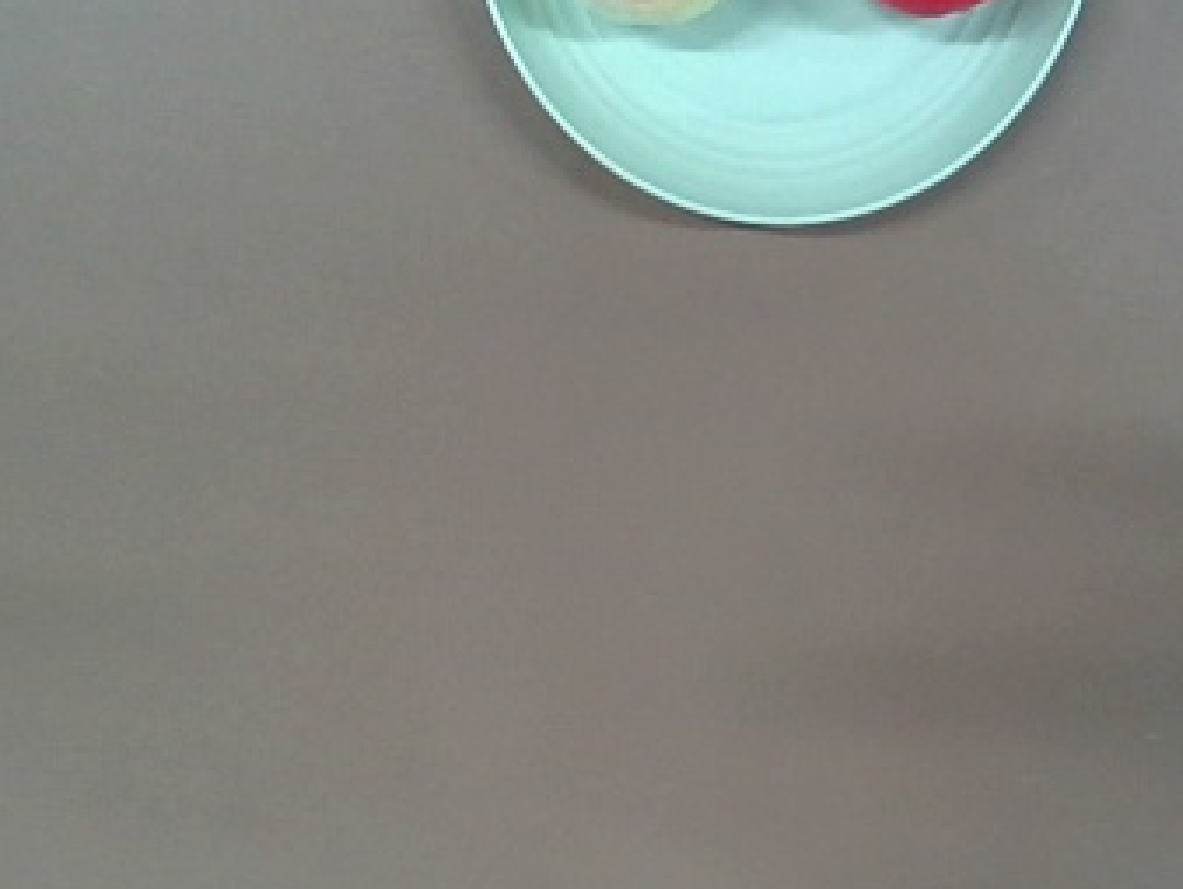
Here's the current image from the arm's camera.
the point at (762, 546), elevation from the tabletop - 0.0 cm
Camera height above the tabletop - 54.9 cm
